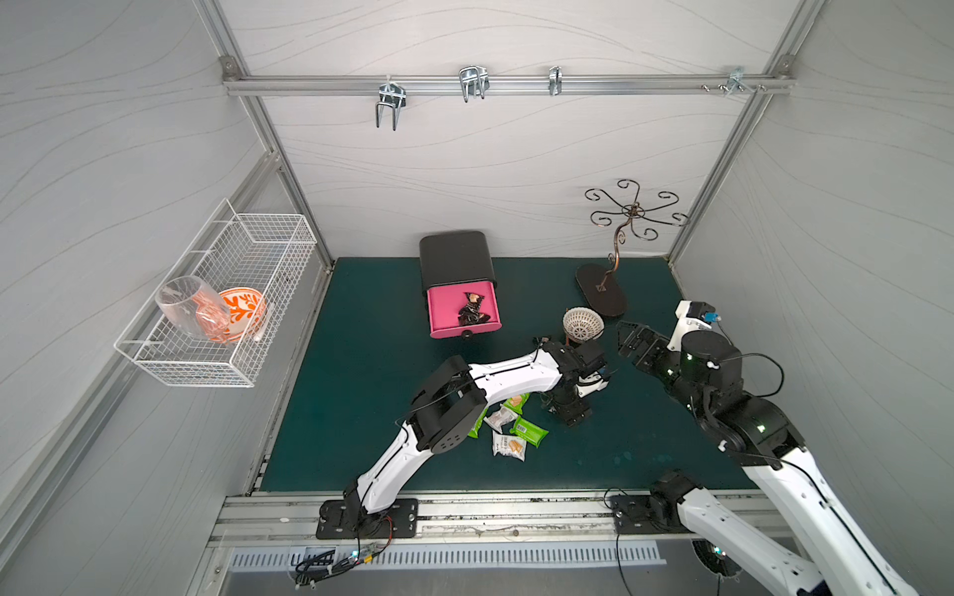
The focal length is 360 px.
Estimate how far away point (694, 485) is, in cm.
65.4
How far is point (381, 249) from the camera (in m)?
1.24
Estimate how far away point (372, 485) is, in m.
0.62
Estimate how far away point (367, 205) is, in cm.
111.0
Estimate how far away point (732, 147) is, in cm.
94.9
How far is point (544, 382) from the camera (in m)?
0.64
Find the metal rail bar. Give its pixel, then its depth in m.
(770, 87), 0.808 m
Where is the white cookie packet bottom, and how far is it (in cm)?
(508, 445), 82.7 cm
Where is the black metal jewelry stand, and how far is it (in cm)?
(608, 301), 111.0 cm
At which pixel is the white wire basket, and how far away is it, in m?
(236, 283), 0.755 m
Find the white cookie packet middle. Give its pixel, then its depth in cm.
(504, 416), 87.5 cm
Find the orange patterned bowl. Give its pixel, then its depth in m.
(247, 307), 0.687 m
